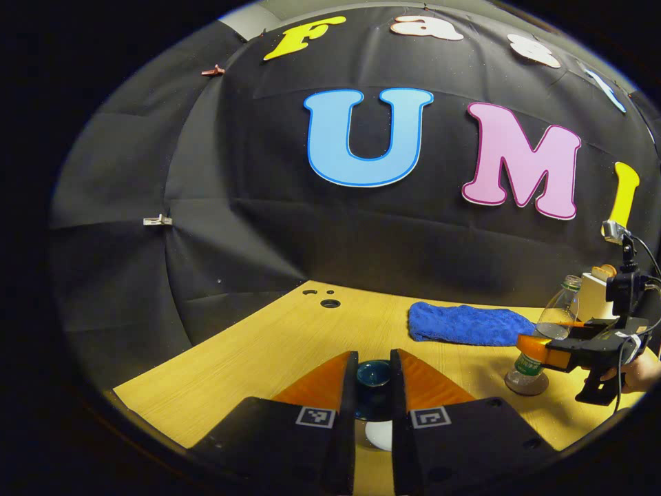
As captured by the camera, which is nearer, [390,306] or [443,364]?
[443,364]

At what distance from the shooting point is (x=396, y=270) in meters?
0.58

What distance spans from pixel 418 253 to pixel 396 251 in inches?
2.33

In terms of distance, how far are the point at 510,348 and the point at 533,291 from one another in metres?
0.25

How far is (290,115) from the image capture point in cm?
51.0

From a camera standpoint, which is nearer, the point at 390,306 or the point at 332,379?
the point at 332,379

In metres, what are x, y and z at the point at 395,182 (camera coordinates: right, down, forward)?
(0.151, -0.178, 0.484)

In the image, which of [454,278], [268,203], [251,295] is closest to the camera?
[454,278]

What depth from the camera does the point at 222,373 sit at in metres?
0.28

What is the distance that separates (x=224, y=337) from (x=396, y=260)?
478mm

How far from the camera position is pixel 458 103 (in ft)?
1.12

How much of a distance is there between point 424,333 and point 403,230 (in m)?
0.29

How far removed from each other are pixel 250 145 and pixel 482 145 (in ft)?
2.14

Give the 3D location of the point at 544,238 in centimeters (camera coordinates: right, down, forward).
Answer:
(54.1, -3.1, 35.5)

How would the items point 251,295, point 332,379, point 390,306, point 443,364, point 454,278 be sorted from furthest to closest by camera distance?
point 251,295, point 390,306, point 454,278, point 443,364, point 332,379

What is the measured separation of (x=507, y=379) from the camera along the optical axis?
0.680 ft

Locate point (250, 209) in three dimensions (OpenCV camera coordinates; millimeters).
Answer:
(-266, -141, 679)

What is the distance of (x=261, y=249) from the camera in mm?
712

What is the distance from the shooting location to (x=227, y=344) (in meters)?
0.37

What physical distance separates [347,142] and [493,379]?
2.165 feet

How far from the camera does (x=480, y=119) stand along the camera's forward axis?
0.33m

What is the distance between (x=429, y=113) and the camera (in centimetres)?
38.4

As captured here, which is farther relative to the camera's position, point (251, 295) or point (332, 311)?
point (251, 295)
